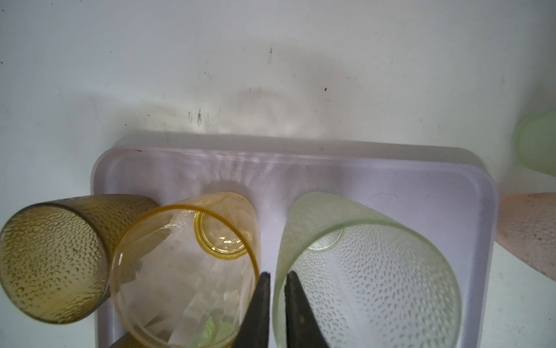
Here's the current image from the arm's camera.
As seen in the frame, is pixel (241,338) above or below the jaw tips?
Below
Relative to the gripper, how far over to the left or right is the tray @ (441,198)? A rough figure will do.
Right: 16 centimetres
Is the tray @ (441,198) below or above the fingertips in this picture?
Above
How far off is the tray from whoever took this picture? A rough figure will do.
Around 19 centimetres
